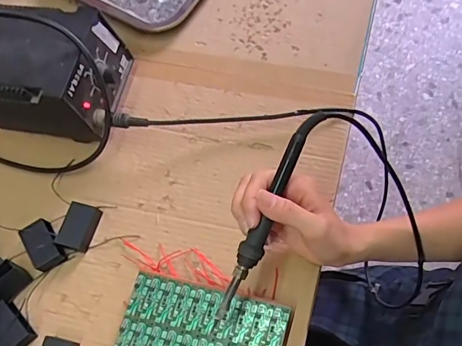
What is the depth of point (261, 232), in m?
0.372
